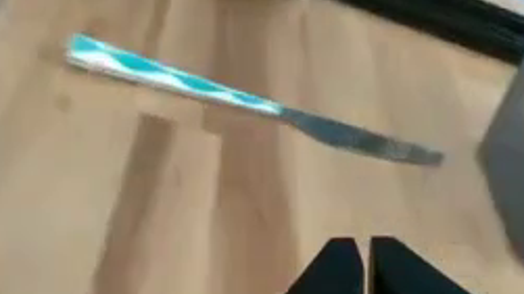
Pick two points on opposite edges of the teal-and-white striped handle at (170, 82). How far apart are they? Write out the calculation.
Physical size ~ 10.7 cm
Endpoints: (67, 46), (255, 112)
Size in pixels = sqrt((255 - 67)**2 + (112 - 46)**2) = 199 px
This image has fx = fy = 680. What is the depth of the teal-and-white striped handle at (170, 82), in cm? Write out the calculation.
Depth = focal length * physical size / size in pixels = 680 * 10.7 / 199 = 36.6 cm
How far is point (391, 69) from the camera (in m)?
0.500
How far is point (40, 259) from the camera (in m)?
0.261
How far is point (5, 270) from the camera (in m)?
0.252
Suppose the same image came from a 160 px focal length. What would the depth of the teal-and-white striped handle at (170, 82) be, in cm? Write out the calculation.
Depth = focal length * physical size / size in pixels = 160 * 10.7 / 199 = 8.6 cm
